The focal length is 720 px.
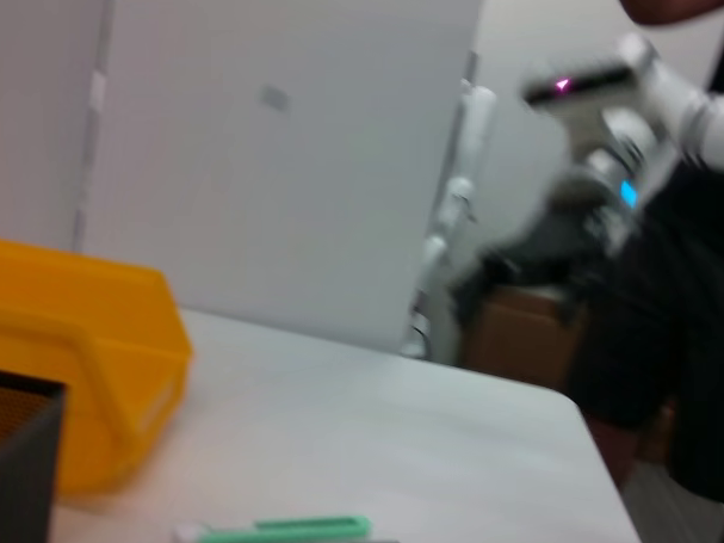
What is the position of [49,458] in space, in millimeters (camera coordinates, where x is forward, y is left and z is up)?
(346, 148, -89)

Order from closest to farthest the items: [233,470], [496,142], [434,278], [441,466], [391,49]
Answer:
1. [233,470]
2. [441,466]
3. [391,49]
4. [434,278]
5. [496,142]

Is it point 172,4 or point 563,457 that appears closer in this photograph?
point 563,457

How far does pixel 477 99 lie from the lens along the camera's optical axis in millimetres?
2269

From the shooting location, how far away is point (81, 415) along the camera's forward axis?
1.400ft

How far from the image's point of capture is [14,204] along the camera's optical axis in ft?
2.32

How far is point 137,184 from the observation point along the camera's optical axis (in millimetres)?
834

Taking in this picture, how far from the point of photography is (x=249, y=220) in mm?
834

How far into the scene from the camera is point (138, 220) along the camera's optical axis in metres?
0.84

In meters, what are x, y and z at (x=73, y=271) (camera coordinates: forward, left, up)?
(0.538, 0.213, 0.000)

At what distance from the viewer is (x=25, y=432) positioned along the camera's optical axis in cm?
31.3

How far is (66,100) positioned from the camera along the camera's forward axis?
760mm

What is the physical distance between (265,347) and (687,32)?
7.833ft

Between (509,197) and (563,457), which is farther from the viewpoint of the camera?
(509,197)

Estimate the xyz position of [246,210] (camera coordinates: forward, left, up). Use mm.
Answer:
(832, 133, 70)

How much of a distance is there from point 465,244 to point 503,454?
7.435 feet

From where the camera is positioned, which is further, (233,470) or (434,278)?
(434,278)

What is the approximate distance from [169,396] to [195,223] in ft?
1.15

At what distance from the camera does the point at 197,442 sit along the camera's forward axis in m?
0.55

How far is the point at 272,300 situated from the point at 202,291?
8.4cm

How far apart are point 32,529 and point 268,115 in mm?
552

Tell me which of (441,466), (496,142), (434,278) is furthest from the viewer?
(496,142)

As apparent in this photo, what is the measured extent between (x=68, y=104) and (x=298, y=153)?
245mm
